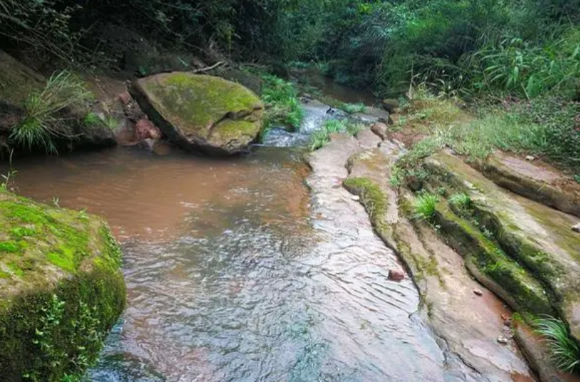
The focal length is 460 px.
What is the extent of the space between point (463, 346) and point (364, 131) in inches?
265

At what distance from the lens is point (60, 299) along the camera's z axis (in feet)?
7.38

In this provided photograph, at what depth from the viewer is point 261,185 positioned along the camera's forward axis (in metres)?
6.07

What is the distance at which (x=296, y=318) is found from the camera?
3.38 metres

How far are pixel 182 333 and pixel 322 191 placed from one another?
10.8 feet

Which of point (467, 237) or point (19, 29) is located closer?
point (467, 237)

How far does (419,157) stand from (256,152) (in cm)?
260

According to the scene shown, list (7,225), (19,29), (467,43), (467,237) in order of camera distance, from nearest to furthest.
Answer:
(7,225)
(467,237)
(19,29)
(467,43)

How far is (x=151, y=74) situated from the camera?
29.3 ft

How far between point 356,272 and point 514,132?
4178mm

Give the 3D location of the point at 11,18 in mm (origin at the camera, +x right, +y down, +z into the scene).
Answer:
(-3316, -2052, 5430)

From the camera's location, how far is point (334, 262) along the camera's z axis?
430 centimetres

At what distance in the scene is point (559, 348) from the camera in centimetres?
308

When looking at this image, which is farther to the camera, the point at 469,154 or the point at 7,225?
the point at 469,154

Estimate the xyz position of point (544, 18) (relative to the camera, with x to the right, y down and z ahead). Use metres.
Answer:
(6.33, -4.28, 11.31)

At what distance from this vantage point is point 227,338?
3.05m

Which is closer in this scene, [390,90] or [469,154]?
[469,154]

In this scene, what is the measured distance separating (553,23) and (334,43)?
29.8ft

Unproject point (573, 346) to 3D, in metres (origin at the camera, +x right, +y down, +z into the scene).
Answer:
(1.87, 1.02, 3.01)

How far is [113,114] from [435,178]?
4.93 metres

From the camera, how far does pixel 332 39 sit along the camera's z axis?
18.7m

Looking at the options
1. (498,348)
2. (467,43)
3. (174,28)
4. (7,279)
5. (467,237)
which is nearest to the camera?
(7,279)

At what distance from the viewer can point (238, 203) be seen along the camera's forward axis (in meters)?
5.36
